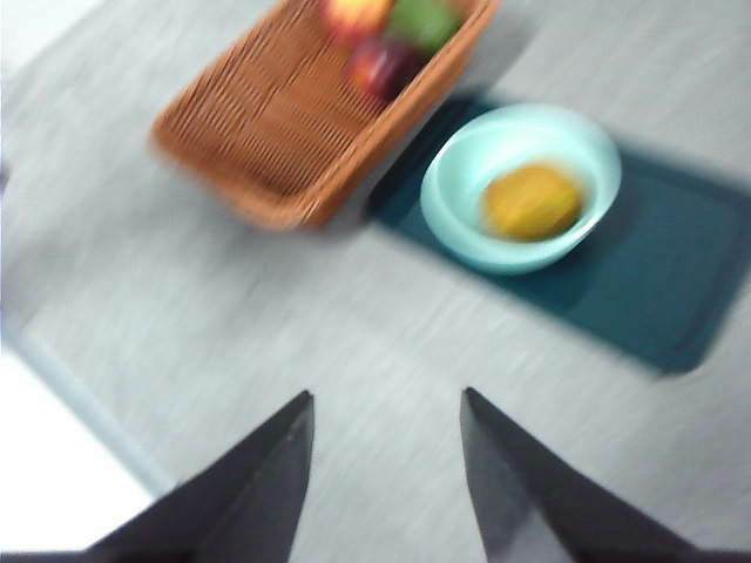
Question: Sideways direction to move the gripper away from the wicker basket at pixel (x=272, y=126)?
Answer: right

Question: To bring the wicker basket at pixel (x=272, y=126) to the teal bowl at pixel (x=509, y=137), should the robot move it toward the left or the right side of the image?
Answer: right

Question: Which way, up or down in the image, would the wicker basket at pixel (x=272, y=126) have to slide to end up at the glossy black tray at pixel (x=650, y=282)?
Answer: down

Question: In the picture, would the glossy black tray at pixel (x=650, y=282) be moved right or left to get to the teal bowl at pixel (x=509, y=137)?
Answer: left

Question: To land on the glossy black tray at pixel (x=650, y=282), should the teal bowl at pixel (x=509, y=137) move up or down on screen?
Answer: down

